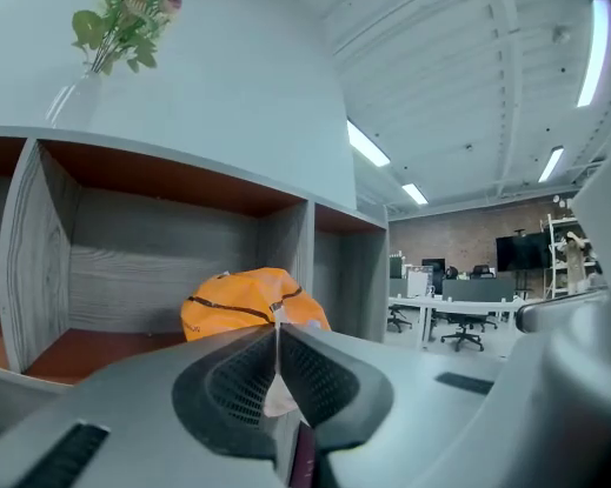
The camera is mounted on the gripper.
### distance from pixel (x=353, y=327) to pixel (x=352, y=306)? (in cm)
5.5 centimeters

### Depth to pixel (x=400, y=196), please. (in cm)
417.6 centimeters

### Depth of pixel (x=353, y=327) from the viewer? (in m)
0.437 meters

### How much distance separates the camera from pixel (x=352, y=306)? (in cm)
44.9 centimeters

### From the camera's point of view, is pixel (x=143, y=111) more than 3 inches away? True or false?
true

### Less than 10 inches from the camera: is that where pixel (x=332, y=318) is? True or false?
false

